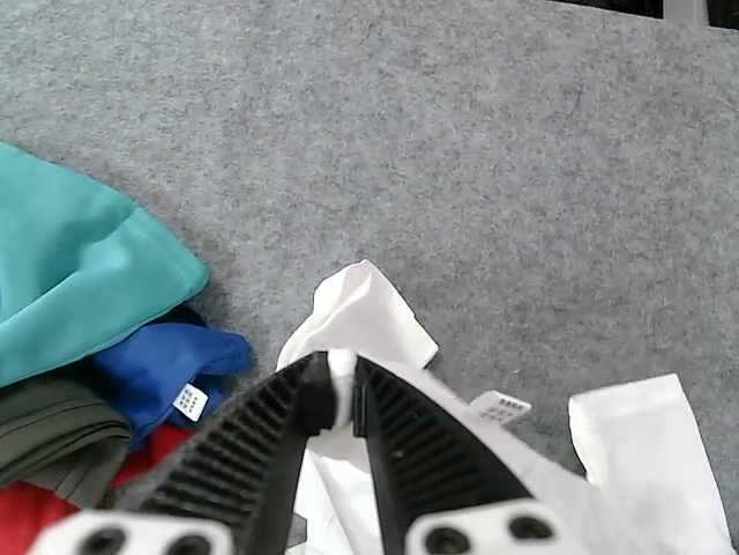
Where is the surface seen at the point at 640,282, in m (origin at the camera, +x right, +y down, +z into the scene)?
(0.179, 0.006, 0.334)

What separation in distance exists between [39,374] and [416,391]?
0.660 ft

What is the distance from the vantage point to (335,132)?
0.35 meters

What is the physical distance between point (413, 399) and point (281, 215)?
0.24 metres

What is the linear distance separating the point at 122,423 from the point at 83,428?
1.7 centimetres

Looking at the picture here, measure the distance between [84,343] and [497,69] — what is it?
302mm

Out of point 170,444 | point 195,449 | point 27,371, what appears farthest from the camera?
point 170,444

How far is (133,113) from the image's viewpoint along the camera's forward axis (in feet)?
1.12

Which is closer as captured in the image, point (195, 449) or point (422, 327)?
point (195, 449)

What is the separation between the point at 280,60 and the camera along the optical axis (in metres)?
0.35

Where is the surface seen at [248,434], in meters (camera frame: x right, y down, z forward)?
(-0.020, 0.030, 0.098)

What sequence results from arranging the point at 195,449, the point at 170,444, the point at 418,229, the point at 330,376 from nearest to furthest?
the point at 195,449, the point at 330,376, the point at 170,444, the point at 418,229

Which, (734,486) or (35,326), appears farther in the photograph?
(734,486)

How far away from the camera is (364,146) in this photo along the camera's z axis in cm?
34.5

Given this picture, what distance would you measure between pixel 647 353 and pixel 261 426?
0.982ft

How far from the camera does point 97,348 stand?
247 millimetres

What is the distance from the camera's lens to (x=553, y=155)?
0.35 m

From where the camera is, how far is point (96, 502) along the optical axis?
23.3 cm

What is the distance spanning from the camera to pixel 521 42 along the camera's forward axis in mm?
365

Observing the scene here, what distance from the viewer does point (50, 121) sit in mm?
338

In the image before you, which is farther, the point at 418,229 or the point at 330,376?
the point at 418,229

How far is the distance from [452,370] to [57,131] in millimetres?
290

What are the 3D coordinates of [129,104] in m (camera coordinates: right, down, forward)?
(-0.147, -0.109, 0.343)
